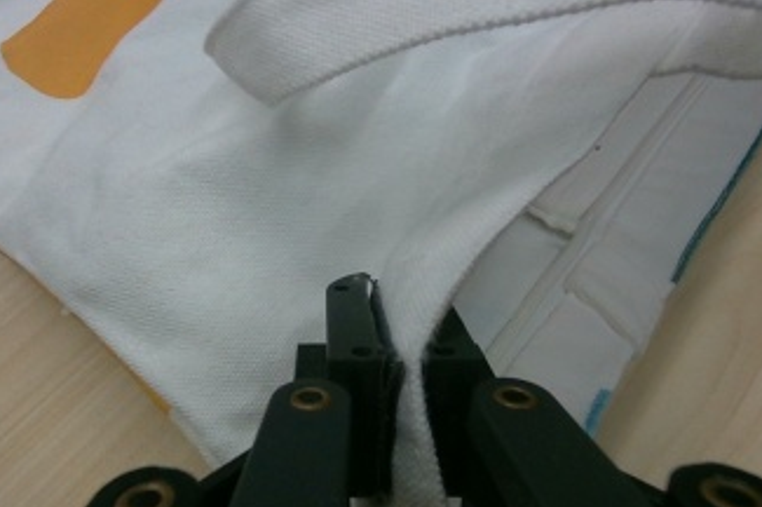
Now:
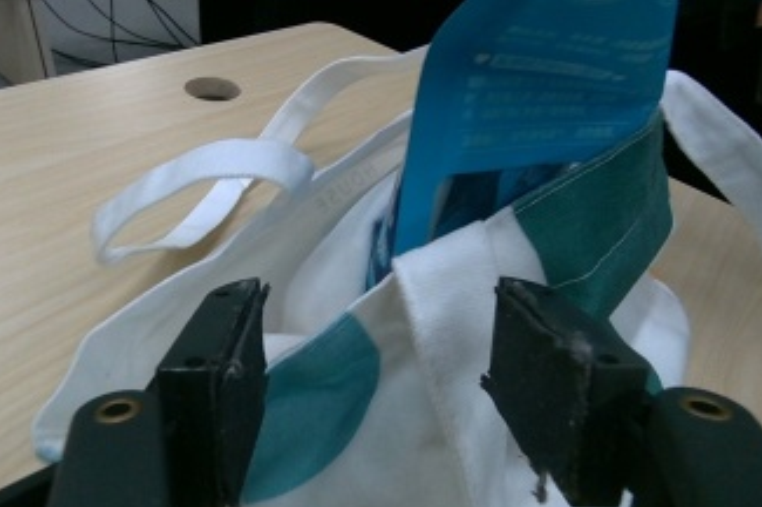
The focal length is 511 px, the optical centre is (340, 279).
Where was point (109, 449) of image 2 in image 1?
on the gripper
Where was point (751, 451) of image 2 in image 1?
on the gripper
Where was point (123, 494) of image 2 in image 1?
on the gripper
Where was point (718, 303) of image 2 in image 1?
out of view
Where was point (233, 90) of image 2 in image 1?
out of view
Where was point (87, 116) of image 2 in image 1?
out of view
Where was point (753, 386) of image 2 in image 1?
out of view
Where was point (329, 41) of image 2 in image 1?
out of view
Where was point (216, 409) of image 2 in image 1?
on the gripper
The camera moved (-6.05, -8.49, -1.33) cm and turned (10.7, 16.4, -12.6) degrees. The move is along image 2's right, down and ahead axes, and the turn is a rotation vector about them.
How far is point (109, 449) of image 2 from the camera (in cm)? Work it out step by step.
In image 1: it moves with the camera, so can't triangulate
Estimated depth ≈ 6.2 cm
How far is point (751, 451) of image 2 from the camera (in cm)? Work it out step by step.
In image 1: it moves with the camera, so can't triangulate
Estimated depth ≈ 6.0 cm
